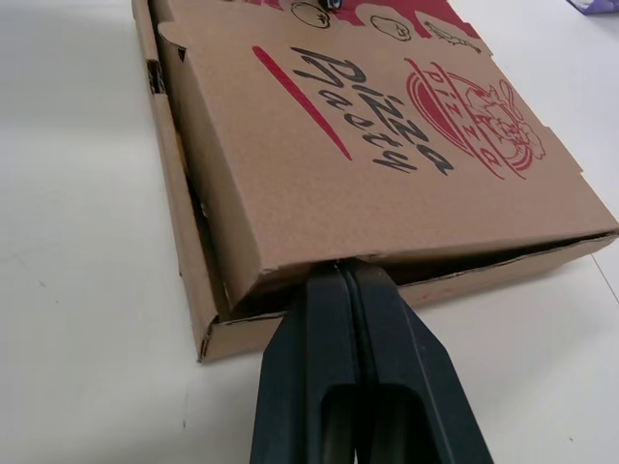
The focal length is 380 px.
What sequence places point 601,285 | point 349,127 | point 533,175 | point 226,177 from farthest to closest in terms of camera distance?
point 601,285, point 533,175, point 349,127, point 226,177

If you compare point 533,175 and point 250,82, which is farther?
point 533,175

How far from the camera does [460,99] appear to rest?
0.603 ft

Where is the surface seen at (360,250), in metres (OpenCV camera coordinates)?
(0.012, 0.004, 0.093)

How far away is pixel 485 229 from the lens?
12.8 centimetres

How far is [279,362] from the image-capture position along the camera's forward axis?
6.4cm

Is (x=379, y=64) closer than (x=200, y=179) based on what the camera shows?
No

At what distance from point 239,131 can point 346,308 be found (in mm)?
62

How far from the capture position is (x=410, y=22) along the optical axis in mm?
208

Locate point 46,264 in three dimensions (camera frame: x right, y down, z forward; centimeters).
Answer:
(-9.9, 1.2, 14.1)

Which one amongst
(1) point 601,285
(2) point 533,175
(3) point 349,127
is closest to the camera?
(3) point 349,127

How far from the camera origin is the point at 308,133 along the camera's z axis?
11.8 cm

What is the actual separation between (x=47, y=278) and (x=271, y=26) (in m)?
0.130

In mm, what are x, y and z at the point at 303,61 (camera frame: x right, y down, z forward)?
(-3, -66, 146)

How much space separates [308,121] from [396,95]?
0.058m

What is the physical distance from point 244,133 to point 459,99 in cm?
12.5

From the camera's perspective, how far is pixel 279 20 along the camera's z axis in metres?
0.158

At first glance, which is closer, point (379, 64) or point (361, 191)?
point (361, 191)

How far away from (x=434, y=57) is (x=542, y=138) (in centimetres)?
7.0

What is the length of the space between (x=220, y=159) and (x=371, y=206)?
44mm

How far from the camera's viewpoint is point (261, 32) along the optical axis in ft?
0.484

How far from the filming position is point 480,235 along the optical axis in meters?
0.123

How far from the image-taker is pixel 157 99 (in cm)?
13.3
